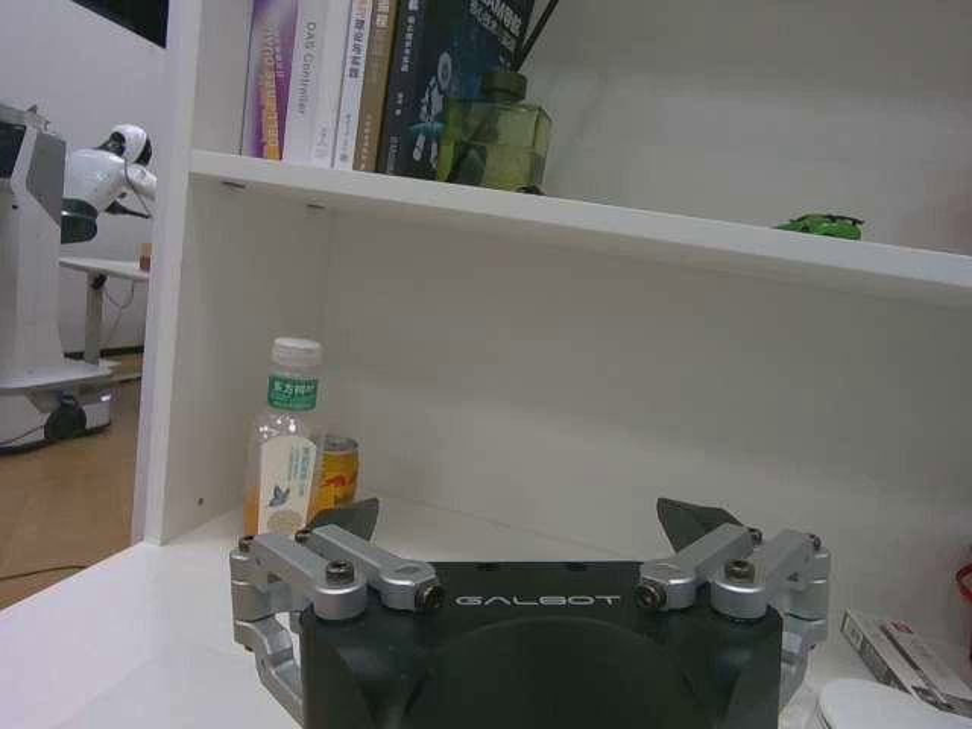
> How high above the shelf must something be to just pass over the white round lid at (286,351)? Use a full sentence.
Measured up from the shelf, the highest point of the white round lid at (286,351) is at 20.3 cm.
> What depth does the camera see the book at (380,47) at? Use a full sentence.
The book at (380,47) sits 47.9 cm from the camera.
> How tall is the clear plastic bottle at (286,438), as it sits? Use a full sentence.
In this pose, the height of the clear plastic bottle at (286,438) is 19.8 cm.
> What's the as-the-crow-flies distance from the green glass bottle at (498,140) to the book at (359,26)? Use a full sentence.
The vector from the green glass bottle at (498,140) to the book at (359,26) has a length of 14.4 cm.
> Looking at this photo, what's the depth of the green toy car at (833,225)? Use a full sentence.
The distance between the camera and the green toy car at (833,225) comes out to 41.9 cm.
